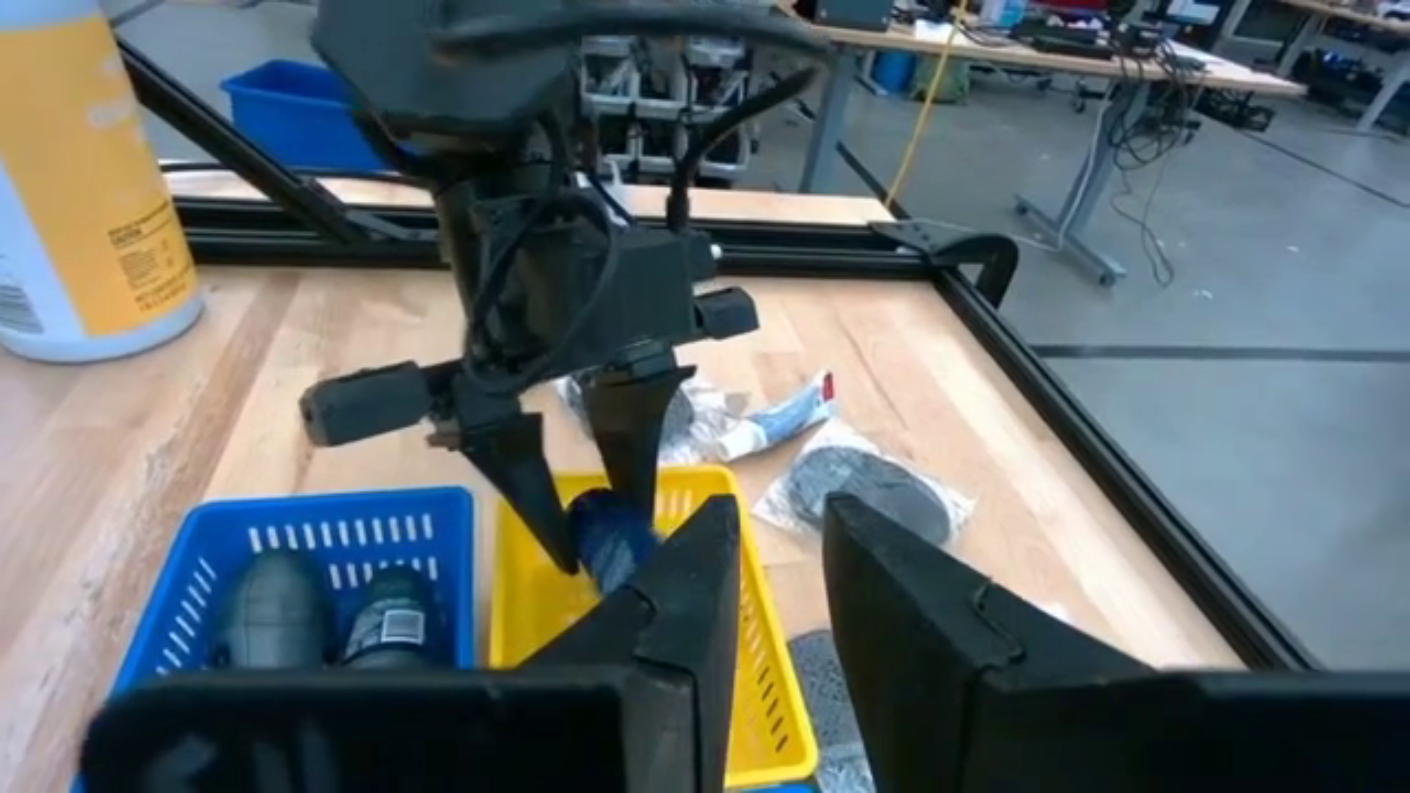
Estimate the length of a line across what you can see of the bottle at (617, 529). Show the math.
Physical size ≈ 3.0 cm
Endpoints: (578, 556), (642, 513)
Size in the image = √((642 − 578)² + (556 − 513)²) = 77 px
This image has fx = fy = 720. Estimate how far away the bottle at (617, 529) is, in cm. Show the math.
Depth = focal length × physical size / size in the image = 720 × 3.0 / 77 = 28.1 cm
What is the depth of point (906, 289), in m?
0.66
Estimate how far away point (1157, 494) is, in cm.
45.2
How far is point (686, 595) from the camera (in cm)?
7.1
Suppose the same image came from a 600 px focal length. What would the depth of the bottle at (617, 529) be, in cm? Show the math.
Depth = focal length × physical size / size in the image = 600 × 3.0 / 77 = 23.4 cm
